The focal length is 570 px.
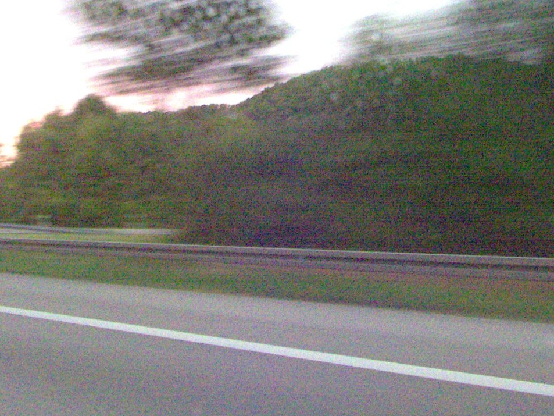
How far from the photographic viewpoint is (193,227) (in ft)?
52.7

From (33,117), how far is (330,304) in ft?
175

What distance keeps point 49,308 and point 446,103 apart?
31.0 ft

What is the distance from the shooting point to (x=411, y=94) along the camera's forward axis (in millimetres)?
12776

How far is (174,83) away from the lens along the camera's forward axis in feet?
64.9

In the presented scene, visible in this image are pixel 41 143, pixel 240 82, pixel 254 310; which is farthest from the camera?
pixel 41 143

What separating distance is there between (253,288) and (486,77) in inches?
260

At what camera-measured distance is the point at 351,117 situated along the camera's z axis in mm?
13799

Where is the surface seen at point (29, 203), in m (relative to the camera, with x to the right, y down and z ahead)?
(-21.20, -0.39, 49.16)

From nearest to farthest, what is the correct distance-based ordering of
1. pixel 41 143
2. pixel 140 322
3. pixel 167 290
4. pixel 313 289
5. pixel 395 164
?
1. pixel 140 322
2. pixel 313 289
3. pixel 167 290
4. pixel 395 164
5. pixel 41 143

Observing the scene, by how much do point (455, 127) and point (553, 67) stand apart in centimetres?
239

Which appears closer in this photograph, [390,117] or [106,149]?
[390,117]

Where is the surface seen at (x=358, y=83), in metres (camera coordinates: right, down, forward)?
(1.97, -2.87, 13.70)

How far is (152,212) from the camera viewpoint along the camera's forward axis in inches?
1958

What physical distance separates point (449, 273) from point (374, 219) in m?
4.89

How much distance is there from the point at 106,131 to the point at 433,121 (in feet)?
143

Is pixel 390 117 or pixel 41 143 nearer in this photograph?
pixel 390 117

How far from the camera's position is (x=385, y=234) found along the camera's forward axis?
1310 centimetres

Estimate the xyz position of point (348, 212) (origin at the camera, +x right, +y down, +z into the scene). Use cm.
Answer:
(171, 10, 1364)

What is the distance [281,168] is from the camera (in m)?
15.6

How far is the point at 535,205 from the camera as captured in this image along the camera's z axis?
11378 mm

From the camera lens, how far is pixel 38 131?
175ft
